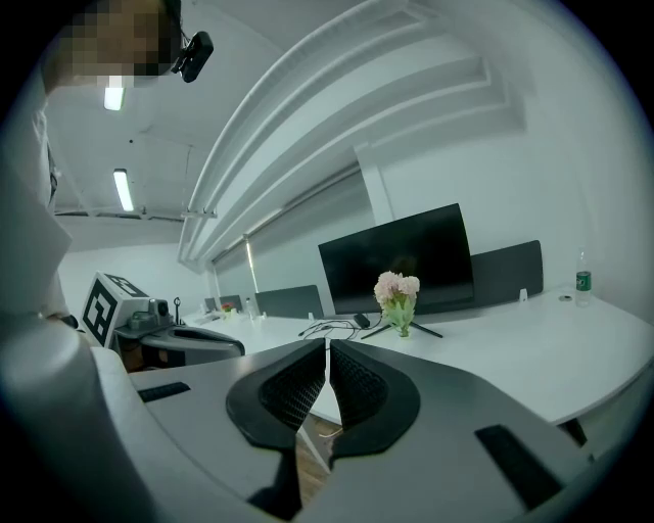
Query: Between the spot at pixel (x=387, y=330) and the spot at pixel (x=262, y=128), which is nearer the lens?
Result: spot at pixel (x=387, y=330)
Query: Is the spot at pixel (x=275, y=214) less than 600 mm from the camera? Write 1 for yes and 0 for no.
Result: 0
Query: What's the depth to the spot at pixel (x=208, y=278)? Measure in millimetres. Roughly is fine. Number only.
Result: 2540
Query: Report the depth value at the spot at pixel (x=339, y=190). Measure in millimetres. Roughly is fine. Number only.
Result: 1094
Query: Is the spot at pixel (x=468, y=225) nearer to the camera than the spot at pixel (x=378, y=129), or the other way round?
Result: spot at pixel (x=468, y=225)
